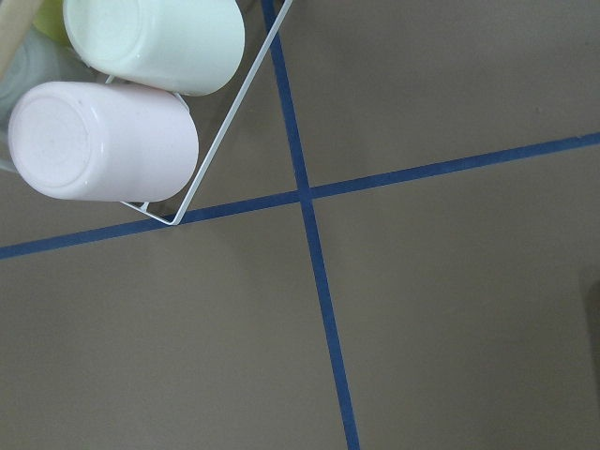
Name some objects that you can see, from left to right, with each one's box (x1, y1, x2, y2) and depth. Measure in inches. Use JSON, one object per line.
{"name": "wooden stick", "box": [0, 0, 43, 80], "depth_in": 7.9}
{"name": "white cup", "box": [8, 82, 199, 202], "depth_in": 8.3}
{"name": "white cup", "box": [64, 0, 245, 96], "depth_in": 9.5}

